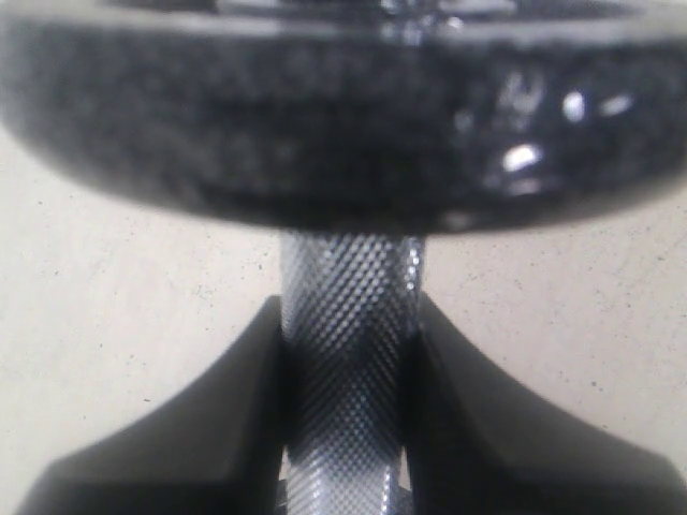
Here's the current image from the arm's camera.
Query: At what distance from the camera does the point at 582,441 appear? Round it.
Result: 7 centimeters
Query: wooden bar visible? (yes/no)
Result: No
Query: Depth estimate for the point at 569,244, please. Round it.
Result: 18 centimeters
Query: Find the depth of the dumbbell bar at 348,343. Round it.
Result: 10 centimeters
